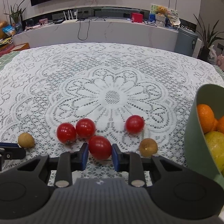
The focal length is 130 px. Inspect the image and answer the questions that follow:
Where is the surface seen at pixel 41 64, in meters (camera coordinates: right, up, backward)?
(-0.225, 0.158, -0.352)

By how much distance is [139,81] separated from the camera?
0.967 ft

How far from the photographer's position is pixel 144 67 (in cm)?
34.3

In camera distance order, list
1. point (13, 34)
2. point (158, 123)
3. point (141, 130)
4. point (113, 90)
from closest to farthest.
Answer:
point (141, 130) < point (158, 123) < point (113, 90) < point (13, 34)

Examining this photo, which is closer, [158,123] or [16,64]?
[158,123]

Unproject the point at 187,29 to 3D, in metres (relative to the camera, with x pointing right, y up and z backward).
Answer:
(0.945, 0.997, -1.131)

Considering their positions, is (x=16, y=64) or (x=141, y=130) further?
(x=16, y=64)

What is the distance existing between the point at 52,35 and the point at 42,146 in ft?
5.860

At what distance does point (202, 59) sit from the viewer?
146.9 centimetres

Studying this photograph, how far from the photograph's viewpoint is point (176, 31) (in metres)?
1.275

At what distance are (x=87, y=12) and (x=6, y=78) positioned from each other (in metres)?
1.646

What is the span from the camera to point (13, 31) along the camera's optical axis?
1.292 meters

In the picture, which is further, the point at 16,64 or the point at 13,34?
the point at 13,34

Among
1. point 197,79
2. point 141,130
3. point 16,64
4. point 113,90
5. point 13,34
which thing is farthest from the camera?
point 13,34

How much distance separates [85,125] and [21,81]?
0.852 feet

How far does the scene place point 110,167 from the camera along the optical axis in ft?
0.546

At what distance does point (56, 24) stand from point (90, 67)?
1.550 metres

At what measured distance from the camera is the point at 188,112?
0.783ft

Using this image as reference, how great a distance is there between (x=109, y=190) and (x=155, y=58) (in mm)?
425

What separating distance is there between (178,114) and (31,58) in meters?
0.501

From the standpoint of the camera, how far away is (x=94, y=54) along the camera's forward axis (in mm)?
388

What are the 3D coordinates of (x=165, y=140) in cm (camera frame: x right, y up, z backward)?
(8.8, -4.5, -19.6)

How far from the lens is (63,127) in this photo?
6.95 inches
